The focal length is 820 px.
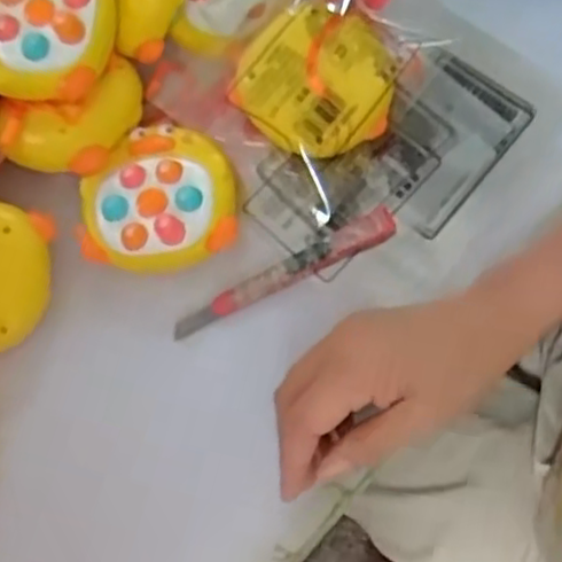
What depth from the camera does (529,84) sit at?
0.481m

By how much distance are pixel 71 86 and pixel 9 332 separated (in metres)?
0.138

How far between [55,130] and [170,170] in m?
0.065

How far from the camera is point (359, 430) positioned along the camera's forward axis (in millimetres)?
398

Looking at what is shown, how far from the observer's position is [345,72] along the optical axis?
456 mm

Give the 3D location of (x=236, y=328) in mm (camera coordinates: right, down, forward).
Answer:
(-24, 26, 468)

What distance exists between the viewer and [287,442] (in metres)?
0.396

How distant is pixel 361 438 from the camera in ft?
1.298

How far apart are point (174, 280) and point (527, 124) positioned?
0.225 meters

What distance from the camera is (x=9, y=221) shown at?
1.540 feet

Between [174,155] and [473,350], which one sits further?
[174,155]

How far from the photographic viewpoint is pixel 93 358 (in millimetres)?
469

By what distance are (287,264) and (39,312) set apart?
137 mm

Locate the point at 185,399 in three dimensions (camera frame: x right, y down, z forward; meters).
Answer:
(-0.052, 0.066, 0.467)

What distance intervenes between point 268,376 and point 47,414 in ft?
0.396

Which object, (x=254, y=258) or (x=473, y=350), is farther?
(x=254, y=258)

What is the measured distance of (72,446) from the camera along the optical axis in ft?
1.525

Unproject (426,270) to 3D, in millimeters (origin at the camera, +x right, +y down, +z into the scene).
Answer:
(83, -6, 460)

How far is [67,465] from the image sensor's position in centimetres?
46.4

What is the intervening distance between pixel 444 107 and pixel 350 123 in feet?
0.209
